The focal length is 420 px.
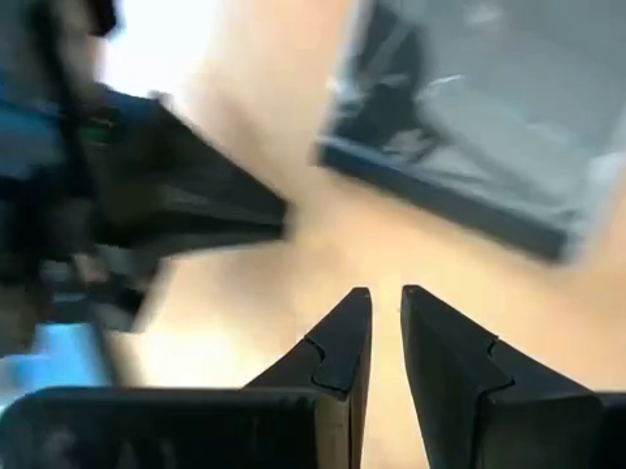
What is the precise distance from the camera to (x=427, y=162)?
18.4cm

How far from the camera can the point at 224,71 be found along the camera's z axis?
0.296 metres

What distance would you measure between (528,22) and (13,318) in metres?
0.223

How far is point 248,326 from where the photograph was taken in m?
0.288

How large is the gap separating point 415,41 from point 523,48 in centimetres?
5.0

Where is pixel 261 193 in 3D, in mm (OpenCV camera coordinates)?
(-24, -20, 205)

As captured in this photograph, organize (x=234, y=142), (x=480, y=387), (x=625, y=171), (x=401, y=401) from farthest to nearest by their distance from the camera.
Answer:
(x=234, y=142) → (x=401, y=401) → (x=625, y=171) → (x=480, y=387)

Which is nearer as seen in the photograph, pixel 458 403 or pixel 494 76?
pixel 458 403

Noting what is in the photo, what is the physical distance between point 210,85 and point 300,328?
18.6 cm

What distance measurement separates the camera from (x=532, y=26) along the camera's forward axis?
150mm

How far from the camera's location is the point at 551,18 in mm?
146

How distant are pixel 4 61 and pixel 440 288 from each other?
0.184 metres

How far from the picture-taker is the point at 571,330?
5.66 inches

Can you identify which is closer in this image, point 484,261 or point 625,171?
point 625,171

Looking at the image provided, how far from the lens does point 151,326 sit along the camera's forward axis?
0.400 m

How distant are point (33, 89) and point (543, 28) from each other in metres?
0.186

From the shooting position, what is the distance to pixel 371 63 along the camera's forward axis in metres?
0.205

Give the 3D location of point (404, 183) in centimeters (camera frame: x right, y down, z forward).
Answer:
(4.3, -2.4, 19.3)

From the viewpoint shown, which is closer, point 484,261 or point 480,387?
point 480,387

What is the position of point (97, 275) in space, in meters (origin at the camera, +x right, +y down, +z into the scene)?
(-0.105, 0.020, 0.212)

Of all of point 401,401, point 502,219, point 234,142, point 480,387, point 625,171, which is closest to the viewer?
point 480,387

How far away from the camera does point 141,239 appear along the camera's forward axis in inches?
7.90

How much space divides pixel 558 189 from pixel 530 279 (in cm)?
3.5
